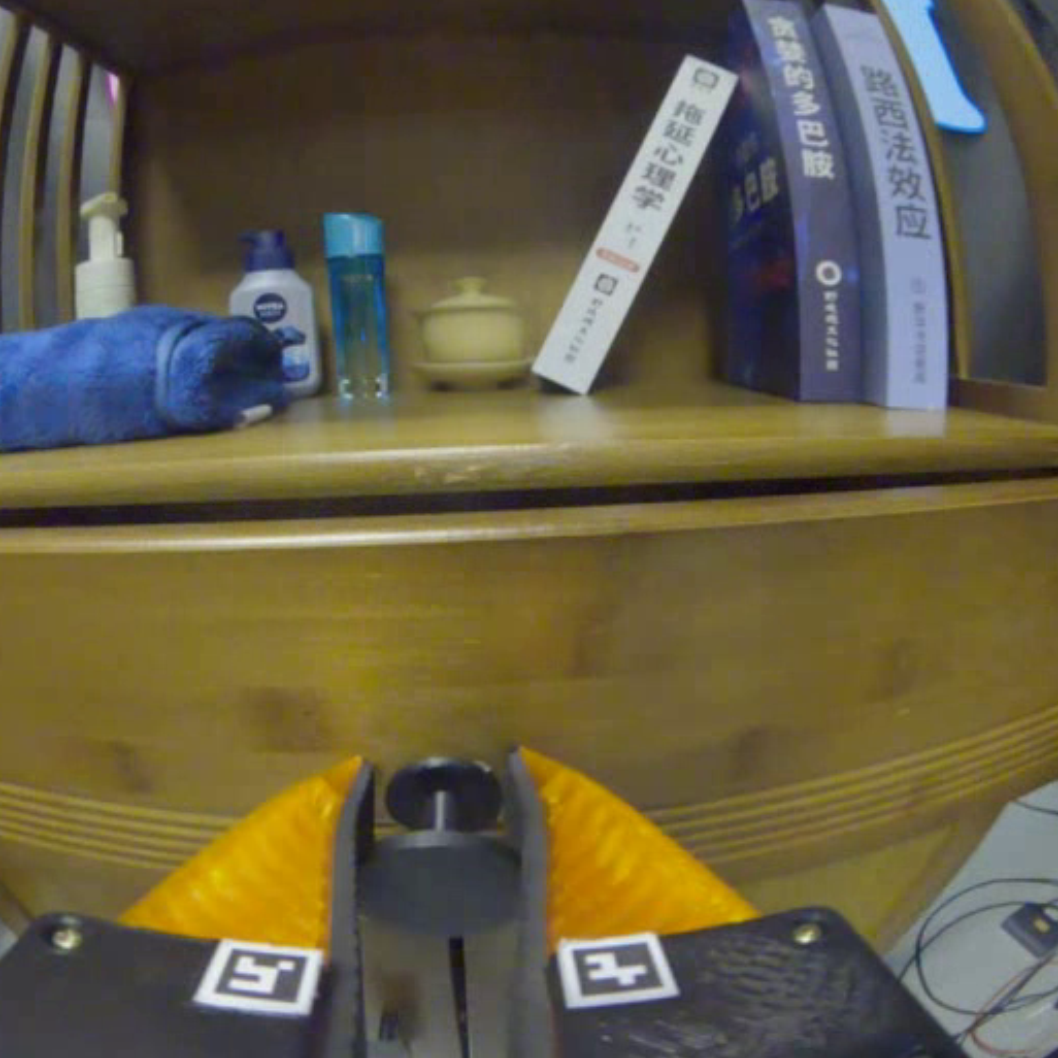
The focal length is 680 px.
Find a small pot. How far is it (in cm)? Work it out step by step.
Pixel: (473, 326)
Edges: (421, 322), (520, 317)
Size in the image = √((520 − 421)² + (322 − 317)²) = 99 px
Actual size ≈ 6.3 cm
Depth = focal length × actual size / size in the image = 680 × 6.3 / 99 = 43.3 cm
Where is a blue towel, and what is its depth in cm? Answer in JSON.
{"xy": [151, 372], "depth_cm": 24.2}
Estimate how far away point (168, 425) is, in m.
0.255
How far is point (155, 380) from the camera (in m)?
0.243
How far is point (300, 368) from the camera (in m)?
0.455
